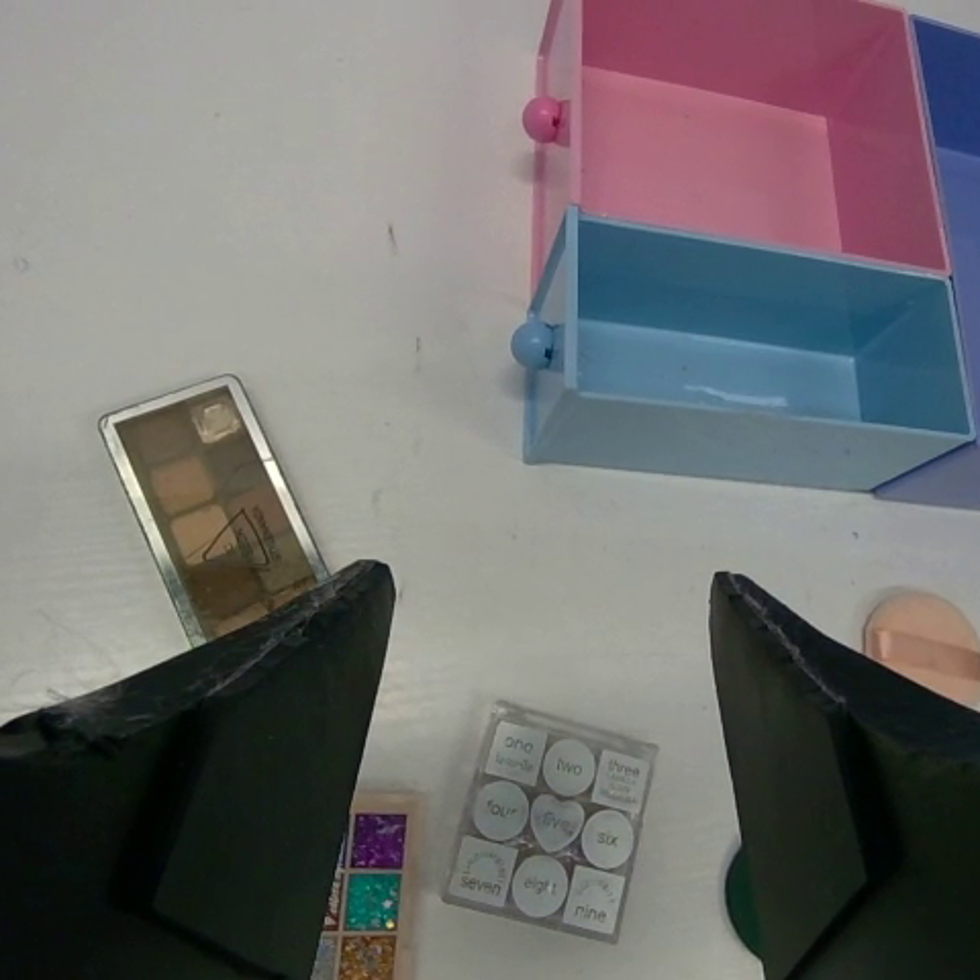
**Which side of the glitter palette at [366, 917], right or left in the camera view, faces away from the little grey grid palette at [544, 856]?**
Left

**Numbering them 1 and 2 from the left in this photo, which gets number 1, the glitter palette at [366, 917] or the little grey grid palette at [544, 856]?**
The glitter palette

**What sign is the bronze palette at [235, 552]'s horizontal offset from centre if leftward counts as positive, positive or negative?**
Positive

